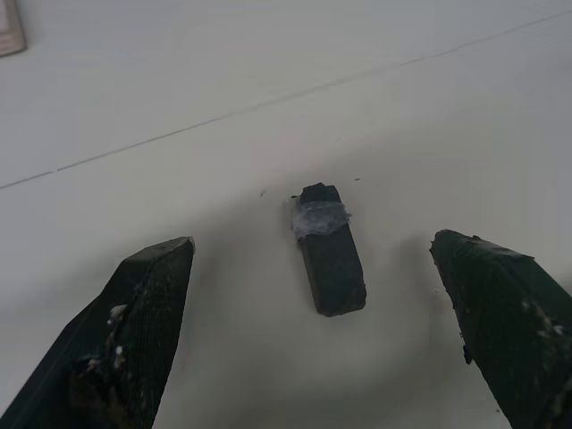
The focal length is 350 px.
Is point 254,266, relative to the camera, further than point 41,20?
No

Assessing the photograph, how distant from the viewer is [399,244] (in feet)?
0.392

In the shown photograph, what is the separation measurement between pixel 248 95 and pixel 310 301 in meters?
0.093

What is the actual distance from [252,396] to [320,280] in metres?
0.037

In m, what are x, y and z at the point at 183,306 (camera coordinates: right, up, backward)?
(-0.026, -0.023, -0.091)

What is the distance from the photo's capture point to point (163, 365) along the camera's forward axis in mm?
75

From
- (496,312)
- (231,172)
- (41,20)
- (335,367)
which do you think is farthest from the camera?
(41,20)

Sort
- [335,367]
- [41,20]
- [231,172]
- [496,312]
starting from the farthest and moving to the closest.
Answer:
[41,20], [231,172], [335,367], [496,312]

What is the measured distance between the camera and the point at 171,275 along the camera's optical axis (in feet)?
0.272

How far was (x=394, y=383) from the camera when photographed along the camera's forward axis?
9.9cm

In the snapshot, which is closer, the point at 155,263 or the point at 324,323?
the point at 155,263

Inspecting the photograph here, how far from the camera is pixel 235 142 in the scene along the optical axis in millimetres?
141

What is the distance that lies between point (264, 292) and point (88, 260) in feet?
0.200

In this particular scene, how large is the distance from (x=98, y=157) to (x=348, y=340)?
11.5 cm

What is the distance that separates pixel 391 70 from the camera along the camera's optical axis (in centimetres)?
16.0

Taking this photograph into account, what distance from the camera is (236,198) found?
12.8 centimetres

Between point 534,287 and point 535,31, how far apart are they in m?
0.171

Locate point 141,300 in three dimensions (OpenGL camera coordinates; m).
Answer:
(-0.028, -0.016, -0.067)

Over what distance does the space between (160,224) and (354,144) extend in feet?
0.262

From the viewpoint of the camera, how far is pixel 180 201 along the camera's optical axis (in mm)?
128

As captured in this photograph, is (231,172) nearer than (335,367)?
No

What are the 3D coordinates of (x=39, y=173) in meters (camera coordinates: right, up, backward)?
(-0.096, 0.017, -0.135)

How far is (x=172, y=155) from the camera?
0.453 ft
